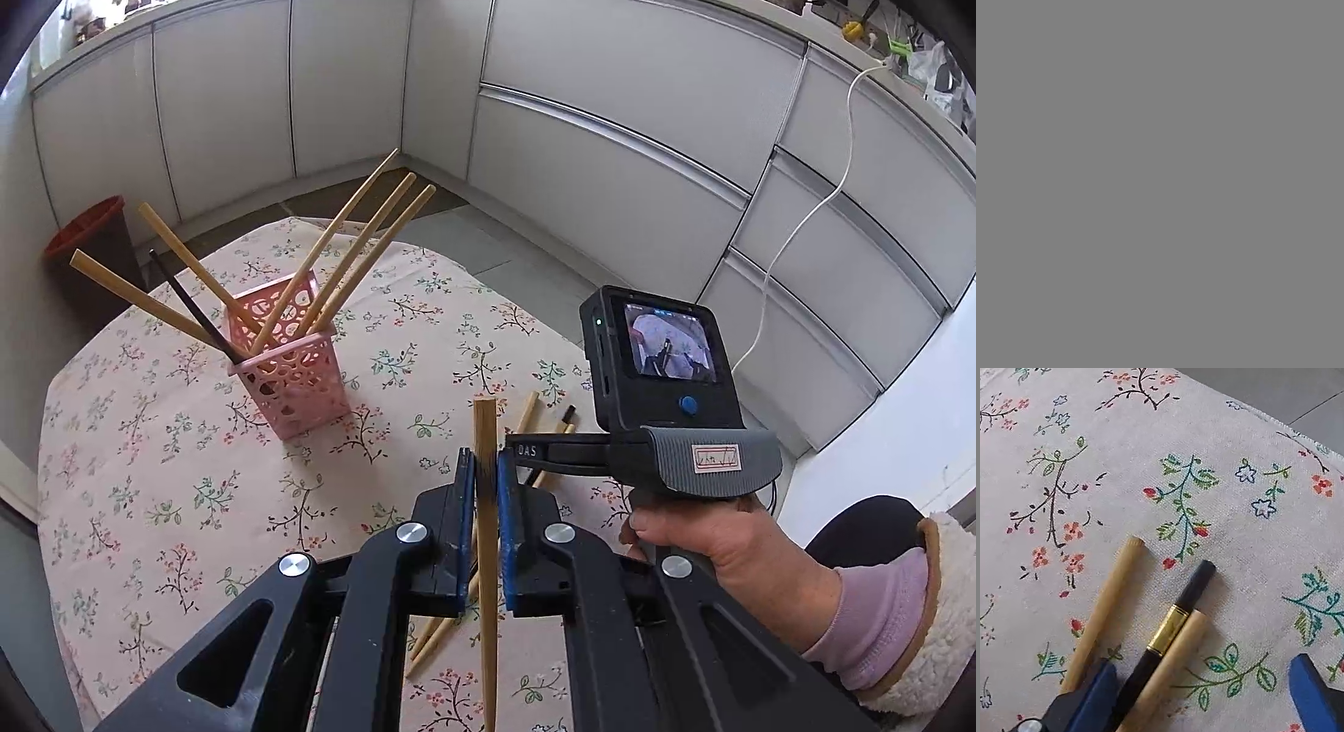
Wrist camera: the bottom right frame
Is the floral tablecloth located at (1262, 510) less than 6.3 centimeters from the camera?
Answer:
no
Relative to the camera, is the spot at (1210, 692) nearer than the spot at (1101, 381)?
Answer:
yes
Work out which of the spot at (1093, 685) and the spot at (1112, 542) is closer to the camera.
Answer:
spot at (1093, 685)
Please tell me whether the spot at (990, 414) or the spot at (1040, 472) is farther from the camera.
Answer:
spot at (990, 414)
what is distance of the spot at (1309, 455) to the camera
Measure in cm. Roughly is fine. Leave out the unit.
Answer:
14
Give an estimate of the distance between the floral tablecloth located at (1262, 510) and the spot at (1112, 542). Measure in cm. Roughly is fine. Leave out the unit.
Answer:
7
